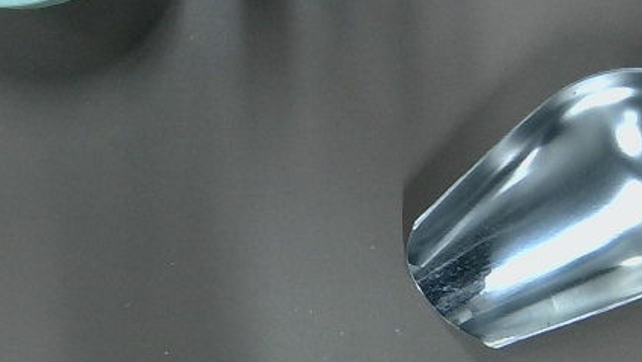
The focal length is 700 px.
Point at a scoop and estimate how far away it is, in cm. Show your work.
Location: (615, 192)
Opposite edges: (552, 97), (629, 300)
Size in the image = √((629 − 552)² + (300 − 97)²) = 217 px
Physical size ≈ 9.8 cm
Distance = focal length × physical size ÷ size in the image = 700 × 9.8 ÷ 217 = 31.6 cm
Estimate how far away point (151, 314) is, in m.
0.344
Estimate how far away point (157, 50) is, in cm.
34.0
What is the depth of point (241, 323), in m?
0.343
